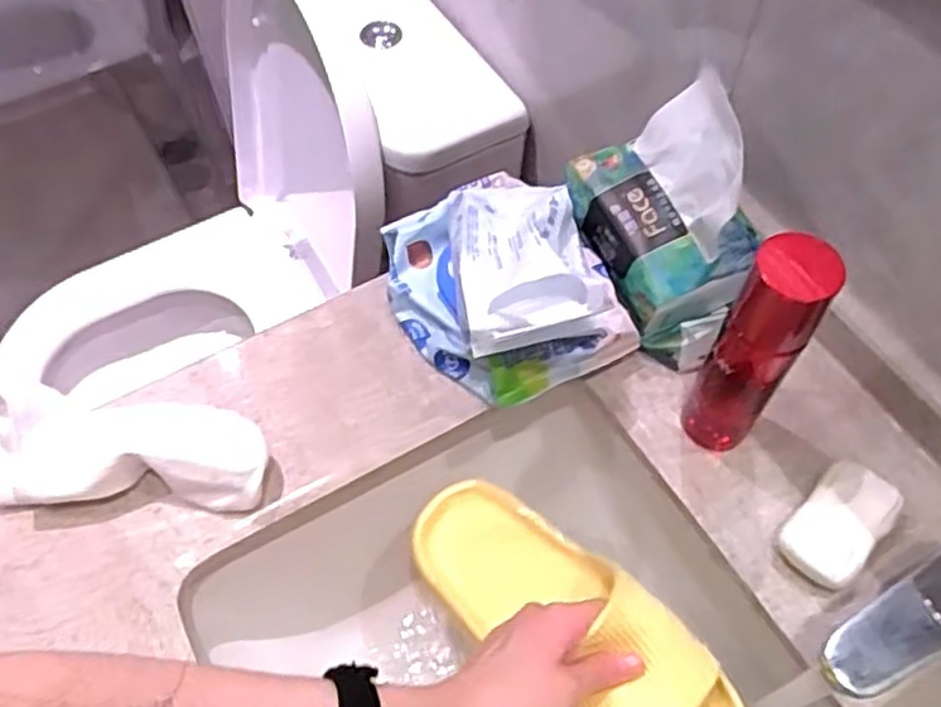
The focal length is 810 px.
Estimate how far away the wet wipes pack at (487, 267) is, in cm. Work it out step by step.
Edges: (449, 193), (549, 388)
Physical span ≈ 15.4 cm
Span in pixels = √((549 − 449)² + (388 − 193)²) = 219 px
Distance from the camera = focal length × physical span ÷ span in pixels = 810 × 15.4 ÷ 219 = 57.0 cm
